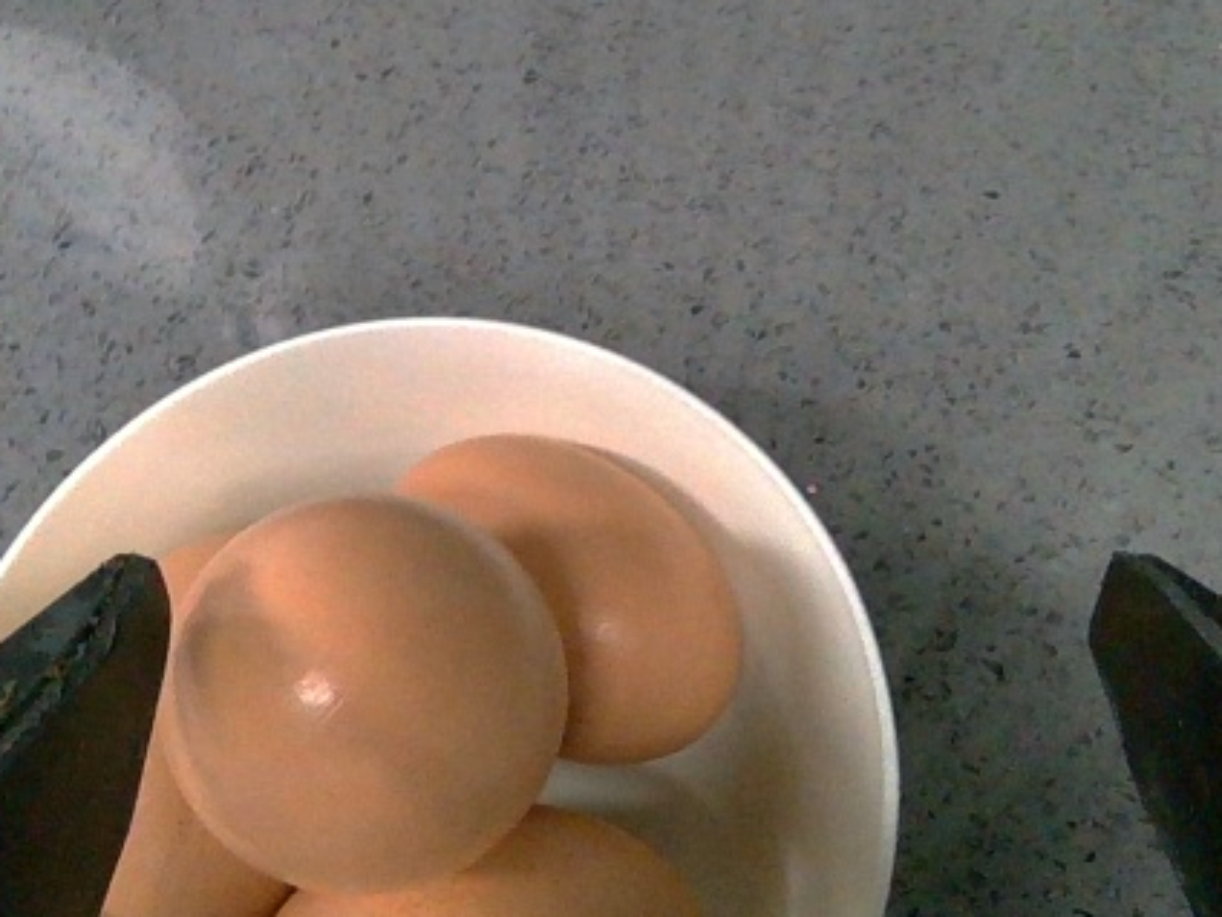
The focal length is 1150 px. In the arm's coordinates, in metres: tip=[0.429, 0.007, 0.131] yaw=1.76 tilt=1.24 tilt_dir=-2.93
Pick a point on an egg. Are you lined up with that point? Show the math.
Egg: pixel (632, 578)
Where the gripper would land if lowered straight down: (601, 801)
Error right in the picture: about 0.005 m
Error up in the picture: about 0.027 m
Picture right, in the arm's axes = (cos(yaw), sin(yaw)) = (cos(1.76), sin(1.76)) = (-0.188, 0.982)
Picture up, in the arm's axes = (-sin(yaw), cos(yaw)) = (-0.982, -0.188)
Move = error right * picture right + error up * picture up = 0.005 * (-0.188, 0.982) + 0.027 * (-0.982, -0.188) = (-0.027, 0.000) m
Goal = tip + move = (0.429, 0.007) + (-0.027, 0.000) = (0.402, 0.007) m
Distance to move = sqrt((-0.027)^2 + 0.000^2) = 0.027 m
Lined up (within 0.02 m)? 0.027 >= 0.02, so no
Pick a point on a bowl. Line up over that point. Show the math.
Bowl: pixel (335, 410)
Where the gripper would land if lowered straight down: (601, 801)
Error right in the picture: about -0.038 m
Error up in the picture: about 0.055 m
Picture right, in the arm's axes = (cos(yaw), sin(yaw)) = (cos(1.76), sin(1.76)) = (-0.188, 0.982)
Picture up, in the arm's axes = (-sin(yaw), cos(yaw)) = (-0.982, -0.188)
Move = error right * picture right + error up * picture up = -0.038 * (-0.188, 0.982) + 0.055 * (-0.982, -0.188) = (-0.047, -0.048) m
Goal = tip + move = (0.429, 0.007) + (-0.047, -0.048) = (0.382, -0.041) m
Distance to move = sqrt((-0.047)^2 + (-0.048)^2) = 0.067 m
Lined up already (within 0.02 m)? 0.067 >= 0.02, so no
